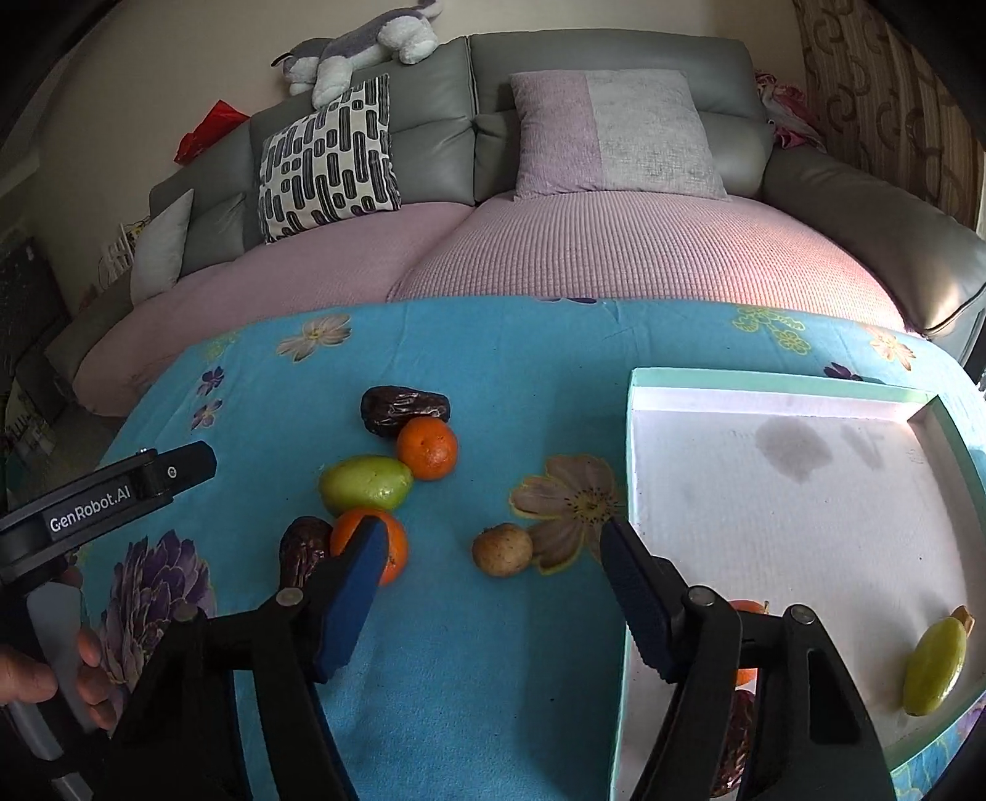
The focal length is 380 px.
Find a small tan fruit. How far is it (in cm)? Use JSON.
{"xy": [505, 549], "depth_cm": 15.8}
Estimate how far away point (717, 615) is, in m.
0.06
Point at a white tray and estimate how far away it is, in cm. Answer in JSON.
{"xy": [795, 463], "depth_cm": 17.1}
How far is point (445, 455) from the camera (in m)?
0.21
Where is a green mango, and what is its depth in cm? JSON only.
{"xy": [378, 482], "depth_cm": 18.7}
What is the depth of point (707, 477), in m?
0.18
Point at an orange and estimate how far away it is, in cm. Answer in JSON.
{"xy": [426, 440], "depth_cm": 20.6}
